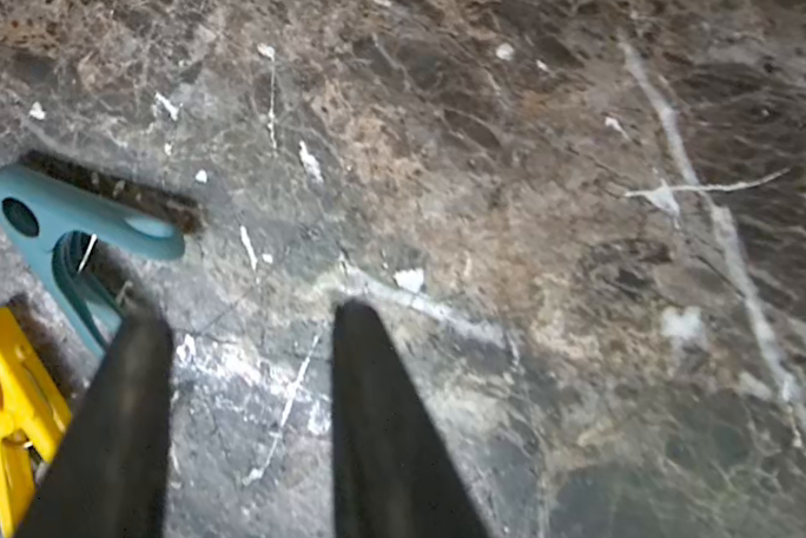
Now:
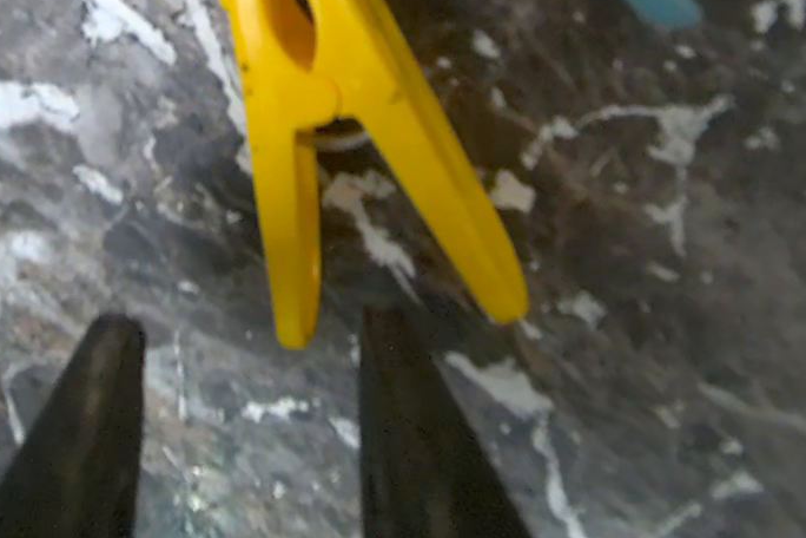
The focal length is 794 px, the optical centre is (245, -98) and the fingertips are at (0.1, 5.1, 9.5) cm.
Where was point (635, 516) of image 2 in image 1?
out of view
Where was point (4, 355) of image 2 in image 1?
out of view
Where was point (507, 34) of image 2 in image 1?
[94, 377]
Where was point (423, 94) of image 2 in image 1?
[58, 412]
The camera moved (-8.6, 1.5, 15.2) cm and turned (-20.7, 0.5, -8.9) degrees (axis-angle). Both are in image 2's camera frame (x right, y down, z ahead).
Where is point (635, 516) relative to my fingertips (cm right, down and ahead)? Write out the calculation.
In image 1: out of view, so can't triangulate
Estimated depth ≈ 10.2 cm
Right of the camera ≈ 5.0 cm
Down from the camera ≈ 7.4 cm
Offset = (right, down, depth) - fingertips = (5.0, 7.4, 10.2) - (0.1, 5.1, 9.5) = (4.9, 2.3, 0.7) cm
Would closing now pinch that exact spot? no
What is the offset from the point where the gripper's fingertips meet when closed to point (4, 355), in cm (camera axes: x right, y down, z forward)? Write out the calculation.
In image 1: out of view, so can't triangulate
Estimated depth ≈ 12.4 cm
Right of the camera ≈ -3.8 cm
Down from the camera ≈ 6.6 cm
Offset = (right, down, depth) - fingertips = (-3.8, 6.6, 12.4) - (0.1, 5.1, 9.5) = (-3.9, 1.5, 2.9) cm
Would closing now pinch that exact spot? no
